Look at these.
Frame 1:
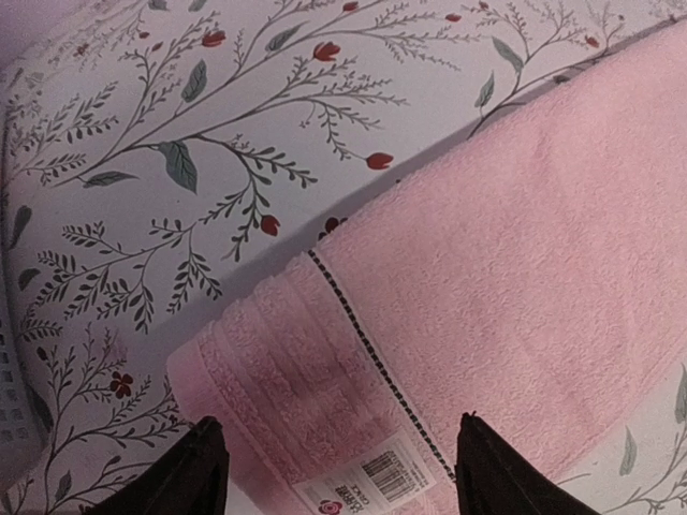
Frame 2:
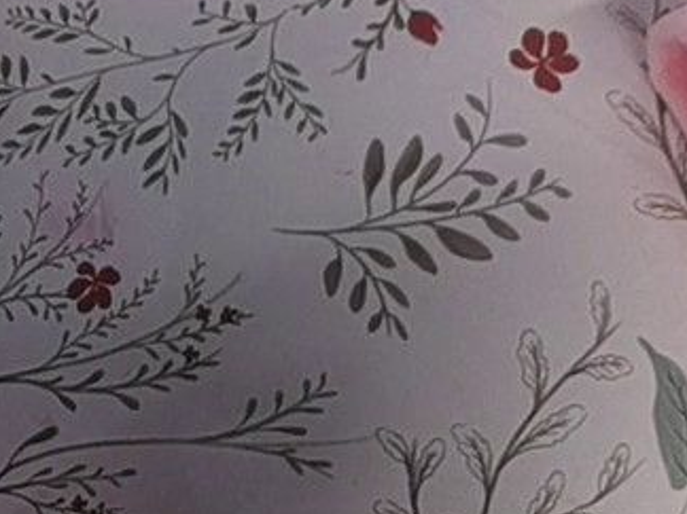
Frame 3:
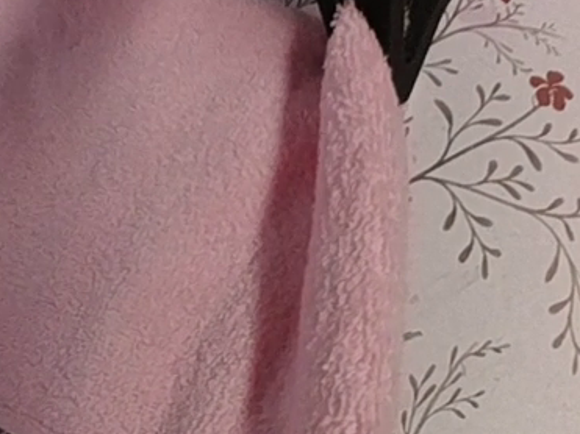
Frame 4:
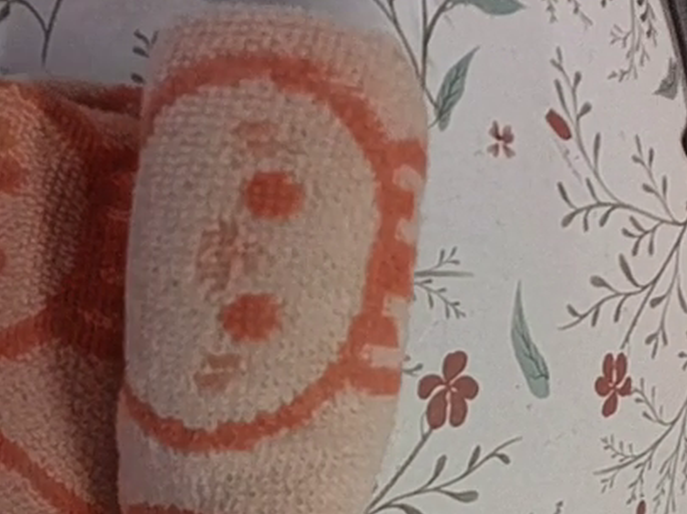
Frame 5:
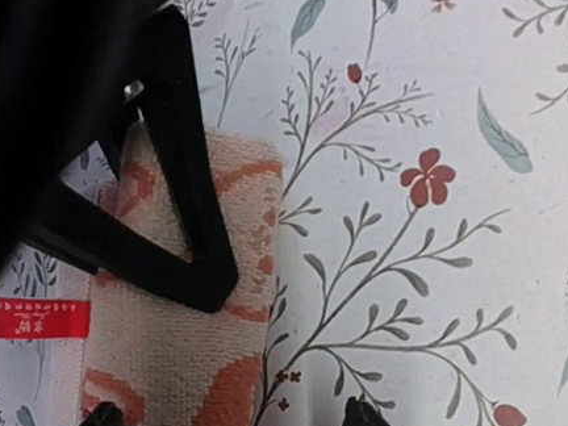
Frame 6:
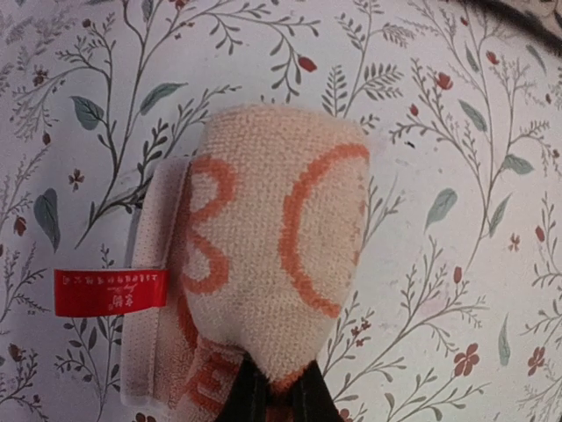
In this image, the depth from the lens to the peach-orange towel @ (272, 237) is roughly 0.072 m.
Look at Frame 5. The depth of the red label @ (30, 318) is 0.143 m.
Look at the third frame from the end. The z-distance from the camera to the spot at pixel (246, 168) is 0.066 m.
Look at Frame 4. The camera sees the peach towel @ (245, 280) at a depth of 0.067 m.
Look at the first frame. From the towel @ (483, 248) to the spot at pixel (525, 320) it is 0.036 m.
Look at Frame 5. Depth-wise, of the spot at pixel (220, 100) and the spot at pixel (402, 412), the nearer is the spot at pixel (402, 412).
